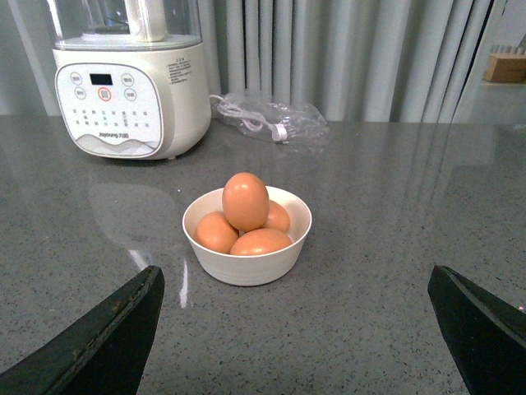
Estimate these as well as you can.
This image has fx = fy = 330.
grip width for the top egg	1.6 inches.
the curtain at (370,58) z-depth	26.0 inches.
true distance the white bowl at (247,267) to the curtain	22.6 inches.
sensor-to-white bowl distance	10.3 inches.
